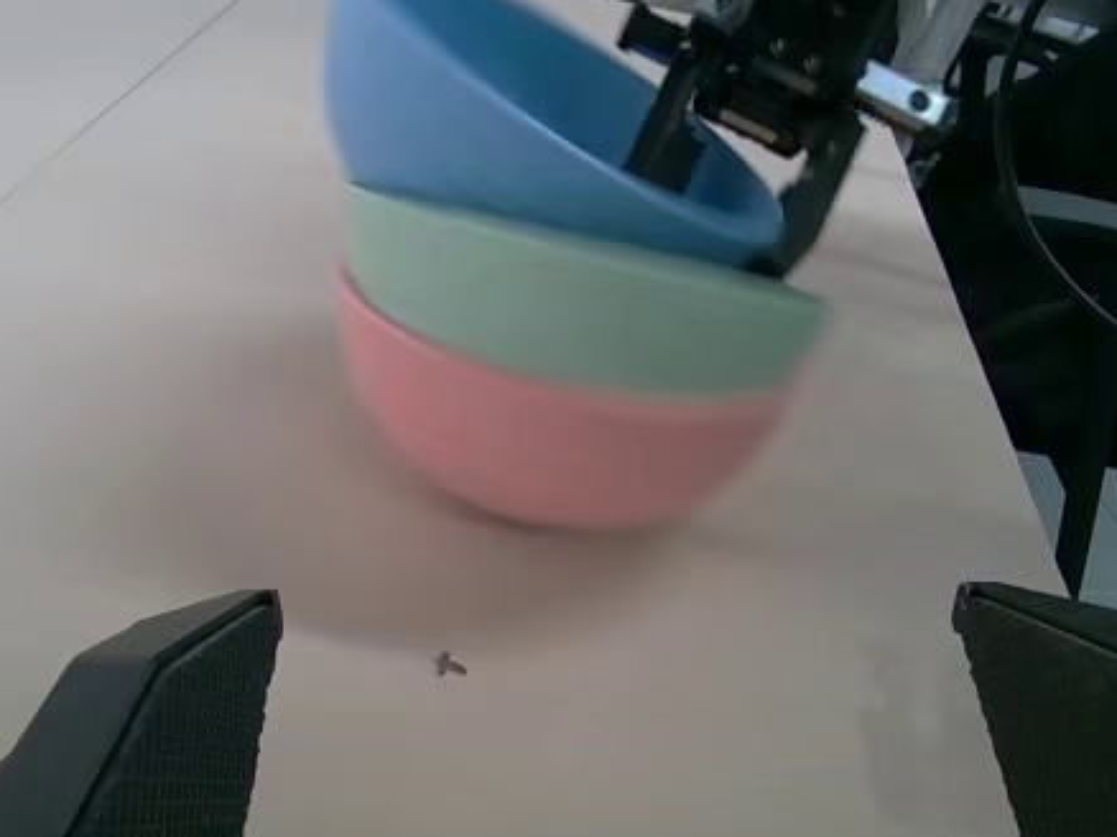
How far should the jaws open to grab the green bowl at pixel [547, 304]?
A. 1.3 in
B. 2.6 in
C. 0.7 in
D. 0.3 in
A
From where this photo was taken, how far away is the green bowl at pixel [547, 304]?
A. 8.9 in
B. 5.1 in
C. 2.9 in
A
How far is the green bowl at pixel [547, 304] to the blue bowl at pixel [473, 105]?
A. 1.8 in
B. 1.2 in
A
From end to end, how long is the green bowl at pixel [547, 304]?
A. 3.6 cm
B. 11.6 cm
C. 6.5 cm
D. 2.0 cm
B
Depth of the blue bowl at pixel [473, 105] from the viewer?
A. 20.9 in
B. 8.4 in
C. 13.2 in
B
